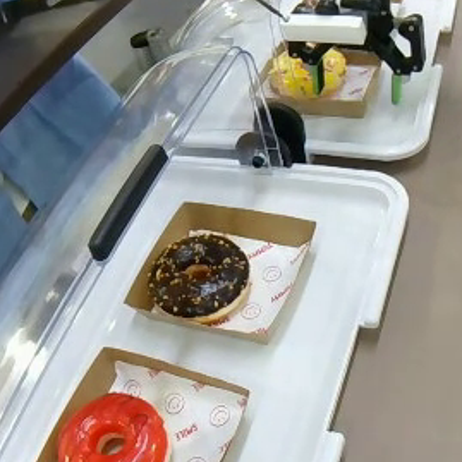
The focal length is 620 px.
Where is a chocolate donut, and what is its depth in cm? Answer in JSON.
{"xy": [198, 282], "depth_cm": 54.5}
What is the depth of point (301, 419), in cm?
48.1
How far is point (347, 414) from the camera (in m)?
0.488
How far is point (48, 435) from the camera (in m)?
0.482
